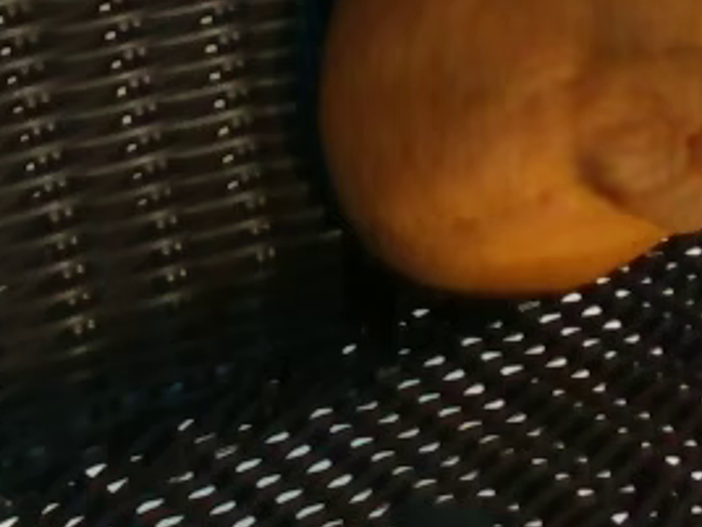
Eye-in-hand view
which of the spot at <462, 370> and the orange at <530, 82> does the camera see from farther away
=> The spot at <462, 370>
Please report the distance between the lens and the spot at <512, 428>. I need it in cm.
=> 19.0 cm
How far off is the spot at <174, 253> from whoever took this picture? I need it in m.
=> 0.187 m
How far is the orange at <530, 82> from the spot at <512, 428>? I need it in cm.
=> 4.9 cm
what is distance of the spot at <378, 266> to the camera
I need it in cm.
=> 20.2 cm
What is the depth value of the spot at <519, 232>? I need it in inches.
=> 6.9 in
